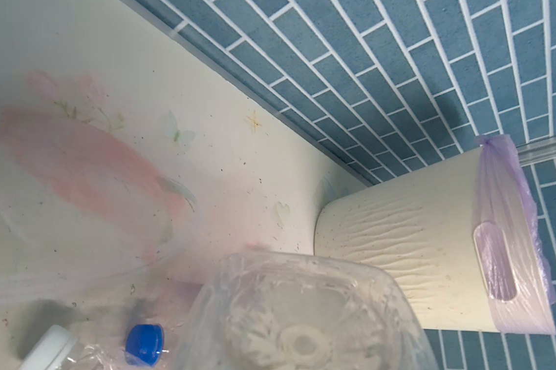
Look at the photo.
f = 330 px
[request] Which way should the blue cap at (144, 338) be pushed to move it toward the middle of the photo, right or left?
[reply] Right
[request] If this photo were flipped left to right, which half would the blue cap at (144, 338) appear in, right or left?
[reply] Right
